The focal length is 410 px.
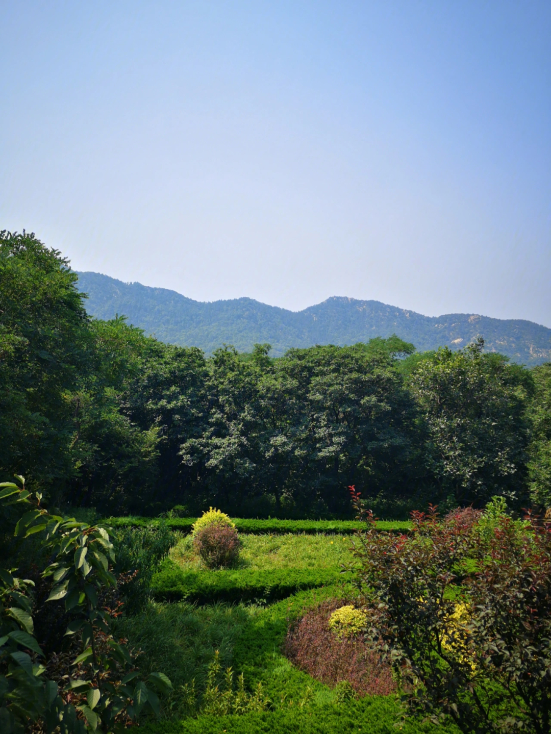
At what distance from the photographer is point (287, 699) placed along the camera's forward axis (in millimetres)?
5609

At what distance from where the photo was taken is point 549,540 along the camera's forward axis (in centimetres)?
411

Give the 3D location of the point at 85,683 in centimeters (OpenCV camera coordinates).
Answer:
(-94, 157, 203)

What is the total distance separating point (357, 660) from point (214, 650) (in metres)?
2.34

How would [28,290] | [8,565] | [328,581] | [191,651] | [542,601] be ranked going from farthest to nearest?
[28,290]
[328,581]
[191,651]
[8,565]
[542,601]

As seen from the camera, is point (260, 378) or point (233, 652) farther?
point (260, 378)

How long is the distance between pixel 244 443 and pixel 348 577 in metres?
10.2

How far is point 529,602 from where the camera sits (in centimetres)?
397

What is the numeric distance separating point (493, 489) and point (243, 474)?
12.0 m

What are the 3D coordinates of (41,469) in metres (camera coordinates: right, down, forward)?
(-6.91, 3.01, 12.09)

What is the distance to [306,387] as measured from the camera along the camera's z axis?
22.0m

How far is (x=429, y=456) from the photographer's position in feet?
65.1

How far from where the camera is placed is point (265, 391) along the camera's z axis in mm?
20875

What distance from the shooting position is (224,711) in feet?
17.3

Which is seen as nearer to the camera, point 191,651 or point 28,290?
point 191,651

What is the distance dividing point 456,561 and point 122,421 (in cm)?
1622

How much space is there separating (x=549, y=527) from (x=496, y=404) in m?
17.7

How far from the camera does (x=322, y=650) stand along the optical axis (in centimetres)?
678

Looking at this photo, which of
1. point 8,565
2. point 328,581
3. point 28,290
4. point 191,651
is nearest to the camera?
point 8,565

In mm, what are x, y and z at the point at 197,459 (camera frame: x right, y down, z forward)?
(-3782, 4460, 19812)

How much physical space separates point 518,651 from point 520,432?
21.1 meters

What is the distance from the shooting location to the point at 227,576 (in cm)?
948

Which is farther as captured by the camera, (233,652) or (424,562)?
(233,652)
